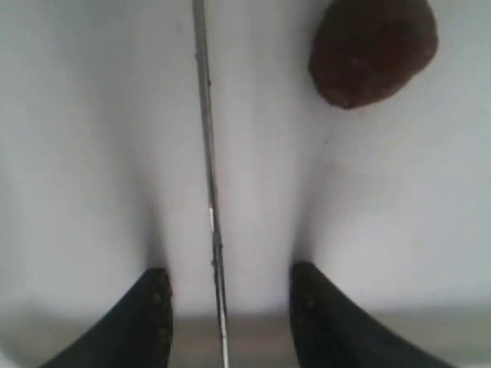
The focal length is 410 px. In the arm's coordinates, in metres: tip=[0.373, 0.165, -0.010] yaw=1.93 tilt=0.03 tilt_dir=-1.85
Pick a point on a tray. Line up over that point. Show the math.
Tray: at (60, 125)
Spot straight below the gripper: (229, 283)
Gap right in the picture ≈ -0.047 m
Gap up in the picture ≈ 0.048 m
Picture right, in the arm's axes = (cos(yaw), sin(yaw)) = (cos(1.93), sin(1.93)) = (-0.352, 0.936)
Picture up, in the arm's axes = (-sin(yaw), cos(yaw)) = (-0.936, -0.352)
Move = gap right × picture right + gap up × picture up = -0.047 × (-0.352, 0.936) + 0.048 × (-0.936, -0.352) = (-0.028, -0.061) m
New position = tip + move = (0.373, 0.165) + (-0.028, -0.061) = (0.345, 0.104) m
Distance to move = √((-0.028)² + (-0.061)²) = 0.067 m
Lined up before the move (within 0.02 m)? 0.067 ≥ 0.02, so no
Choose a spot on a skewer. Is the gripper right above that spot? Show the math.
Skewer: at (212, 200)
Spot straight below the gripper: (229, 283)
Gap right in the picture ≈ -0.006 m
Gap up in the picture ≈ 0.028 m
Picture right, in the arm's axes = (cos(yaw), sin(yaw)) = (cos(1.93), sin(1.93)) = (-0.352, 0.936)
Picture up, in the arm's axes = (-sin(yaw), cos(yaw)) = (-0.936, -0.352)
Move = gap right × picture right + gap up × picture up = -0.006 × (-0.352, 0.936) + 0.028 × (-0.936, -0.352) = (-0.024, -0.015) m
New position = tip + move = (0.373, 0.165) + (-0.024, -0.015) = (0.349, 0.150) m
Distance to move = √((-0.024)² + (-0.015)²) = 0.028 m
Lined up (within 0.02 m)? 0.028 ≥ 0.02, so no
